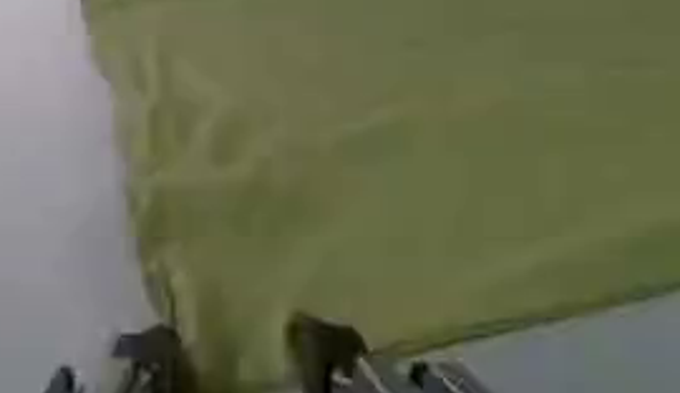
Need to know the nearer one: the surface at 192,51 or the surface at 404,192.
Answer:
The surface at 404,192.
Need to know the nearer one: the surface at 175,253 or the surface at 429,129.
Answer:
The surface at 175,253.
Need to know the nearer one: the surface at 613,275 or the surface at 583,41.
Answer:
The surface at 613,275.
0.8m: is the surface at 358,137 farther than that from the camera?
Answer:
No.
